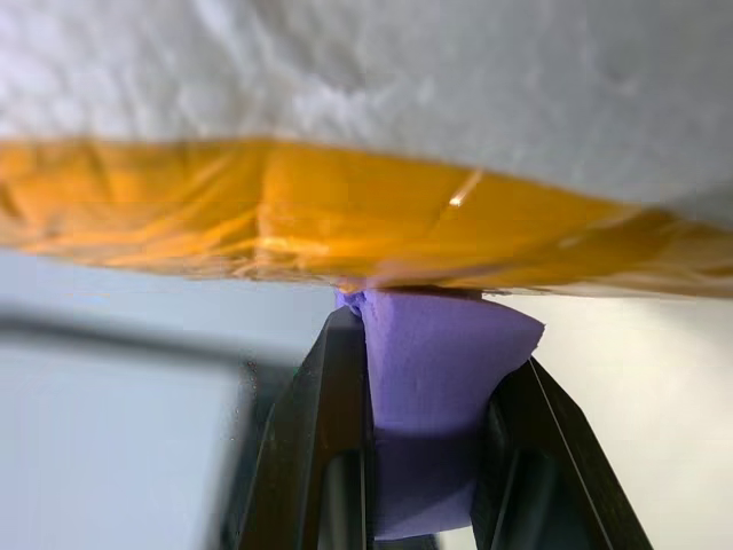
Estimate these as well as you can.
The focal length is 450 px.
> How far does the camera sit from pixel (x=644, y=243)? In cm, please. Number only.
6.0
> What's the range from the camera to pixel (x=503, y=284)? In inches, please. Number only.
2.4
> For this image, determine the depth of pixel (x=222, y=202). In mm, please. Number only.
54
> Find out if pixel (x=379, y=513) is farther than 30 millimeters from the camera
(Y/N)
Y
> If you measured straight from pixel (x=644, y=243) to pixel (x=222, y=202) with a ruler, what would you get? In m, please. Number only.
0.054
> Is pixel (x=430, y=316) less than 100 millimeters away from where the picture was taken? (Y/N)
Y
